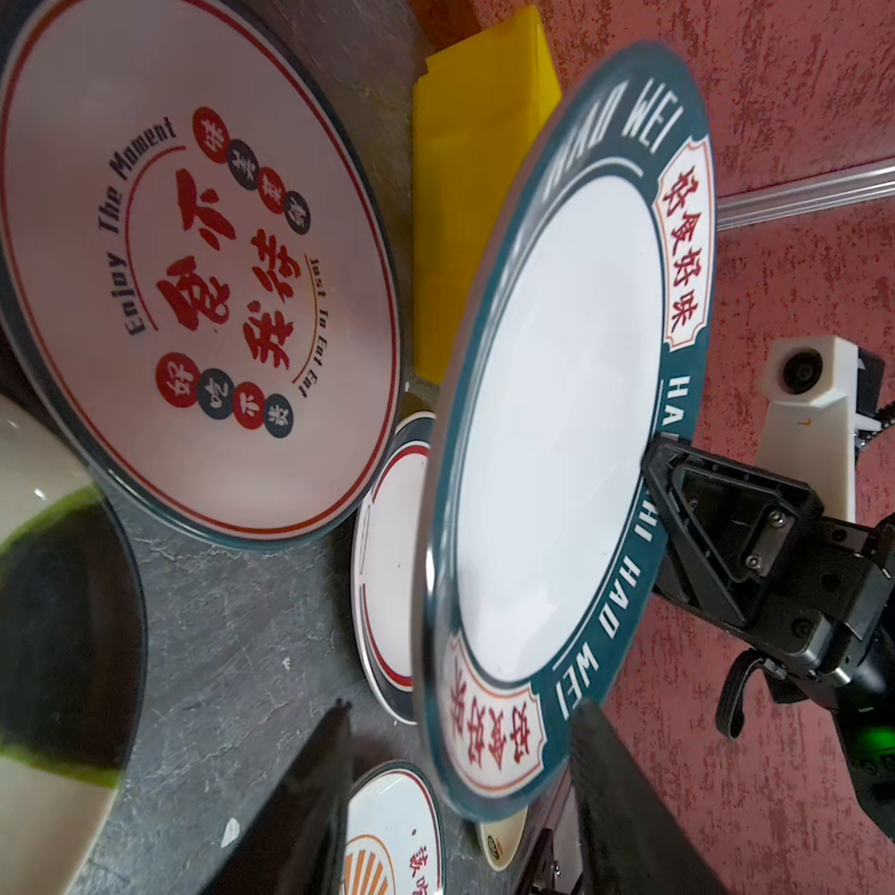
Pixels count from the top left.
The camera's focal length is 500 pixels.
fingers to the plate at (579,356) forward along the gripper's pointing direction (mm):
71
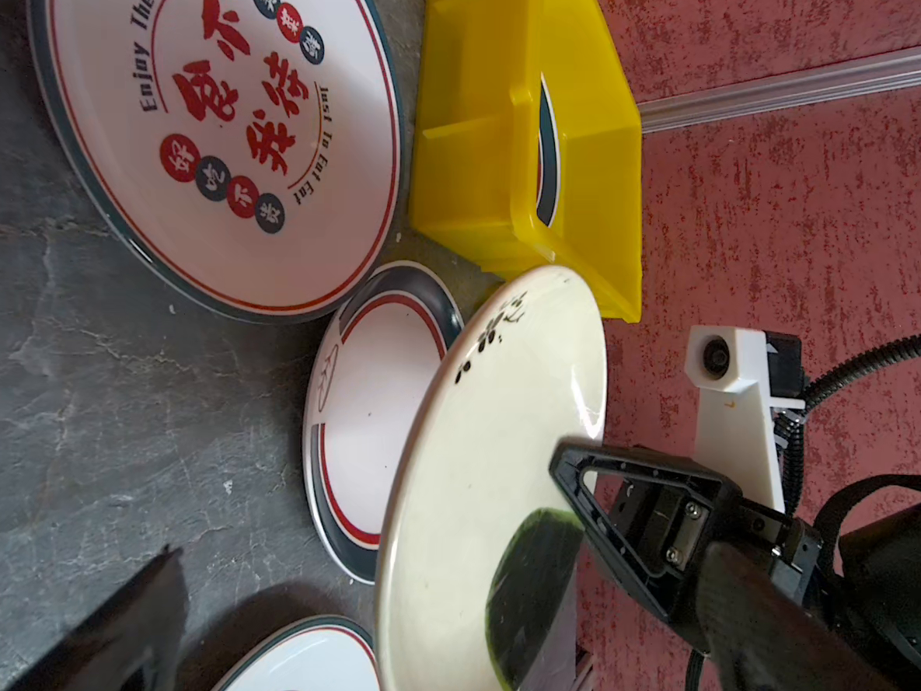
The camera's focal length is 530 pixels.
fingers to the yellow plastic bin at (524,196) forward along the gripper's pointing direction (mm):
241
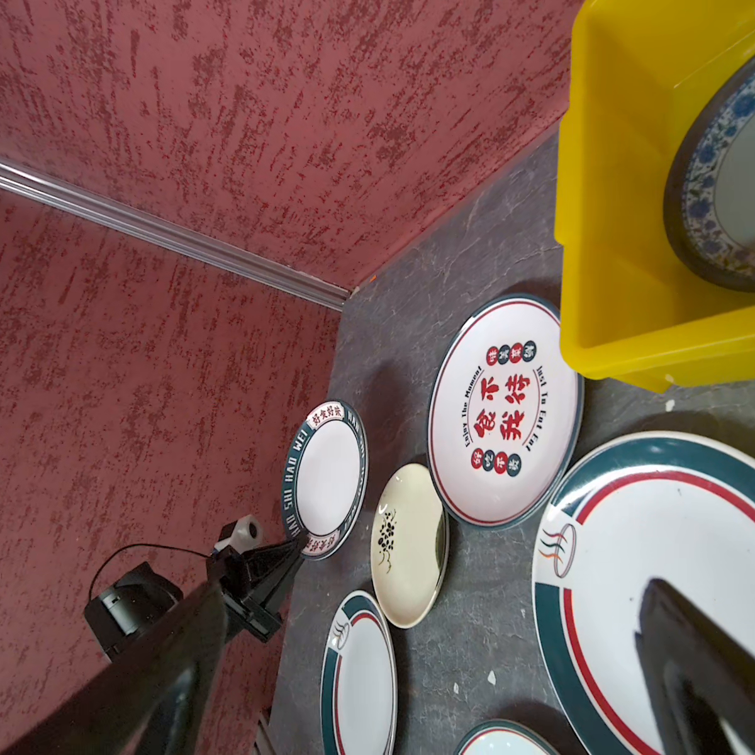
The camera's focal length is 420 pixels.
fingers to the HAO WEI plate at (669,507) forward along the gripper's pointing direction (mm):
125
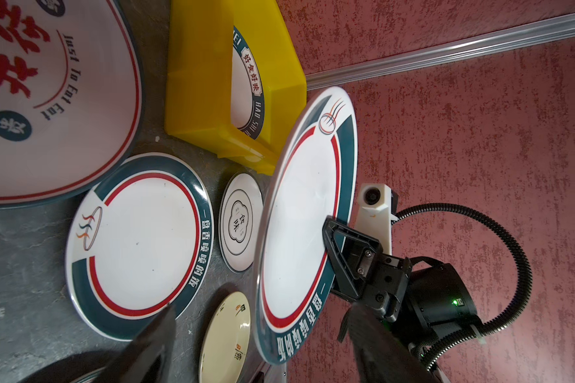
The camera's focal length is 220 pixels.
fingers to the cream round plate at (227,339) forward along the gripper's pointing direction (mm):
173
